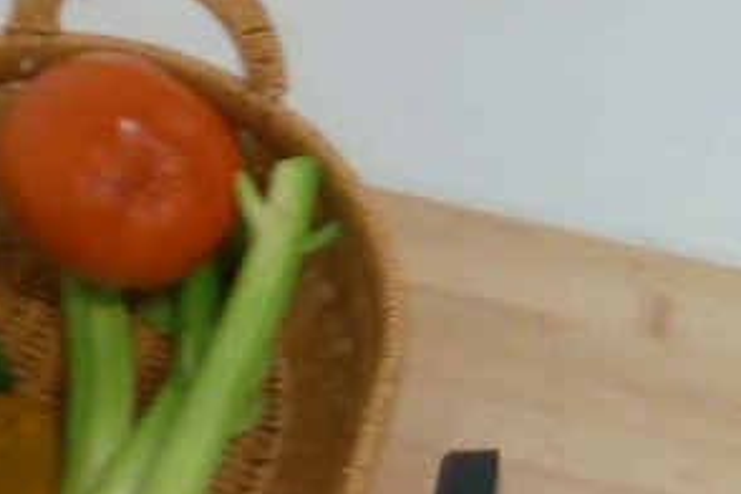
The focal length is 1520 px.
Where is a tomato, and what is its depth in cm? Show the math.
Position in the image: (117, 165)
Edge pixels: (31, 81), (206, 256)
Apparent span = sqrt((206 - 31)^2 + (256 - 81)^2) = 247 px
Real span ≈ 8.9 cm
Depth = focal length * real span / apparent span = 1520 * 8.9 / 247 = 54.8 cm
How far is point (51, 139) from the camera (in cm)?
56.1
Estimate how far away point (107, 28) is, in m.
0.746
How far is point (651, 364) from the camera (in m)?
0.651
